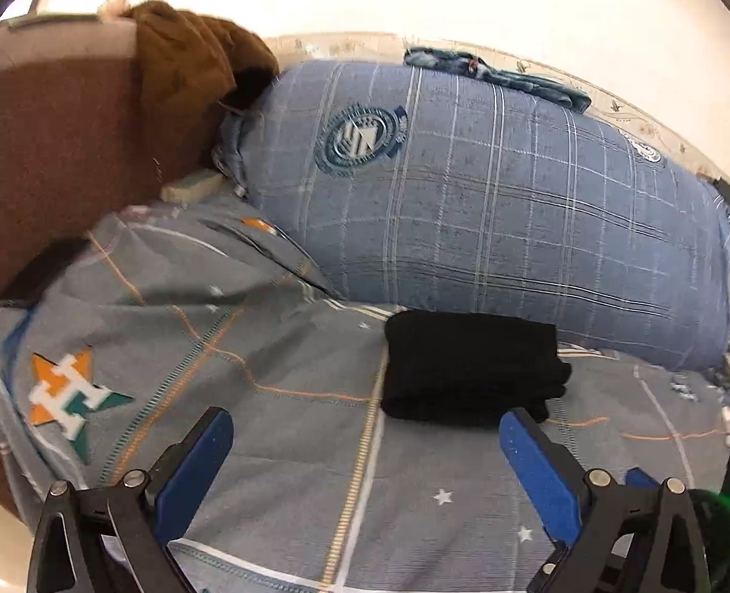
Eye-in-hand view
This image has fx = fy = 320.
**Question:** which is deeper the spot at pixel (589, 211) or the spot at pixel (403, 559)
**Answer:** the spot at pixel (589, 211)

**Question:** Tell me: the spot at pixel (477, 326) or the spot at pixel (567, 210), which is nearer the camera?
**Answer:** the spot at pixel (477, 326)

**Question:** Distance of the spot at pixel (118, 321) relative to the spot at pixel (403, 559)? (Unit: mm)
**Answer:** 322 millimetres

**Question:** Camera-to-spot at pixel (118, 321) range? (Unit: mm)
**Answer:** 229 millimetres

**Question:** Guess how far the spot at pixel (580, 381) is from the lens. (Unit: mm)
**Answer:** 375 millimetres

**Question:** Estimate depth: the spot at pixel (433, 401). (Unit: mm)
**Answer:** 301 millimetres

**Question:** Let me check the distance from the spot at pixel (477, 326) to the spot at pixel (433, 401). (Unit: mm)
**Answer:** 114 millimetres

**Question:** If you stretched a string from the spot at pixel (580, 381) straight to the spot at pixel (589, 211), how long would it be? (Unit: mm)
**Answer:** 302 millimetres

